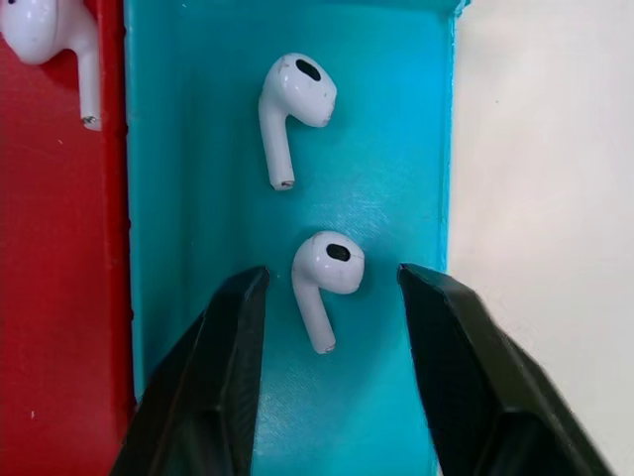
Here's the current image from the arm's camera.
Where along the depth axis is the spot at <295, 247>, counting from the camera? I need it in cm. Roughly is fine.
About 11 centimetres.

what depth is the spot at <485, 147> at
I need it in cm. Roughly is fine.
About 12 centimetres.

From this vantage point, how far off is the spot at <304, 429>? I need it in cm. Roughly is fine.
About 11 centimetres.

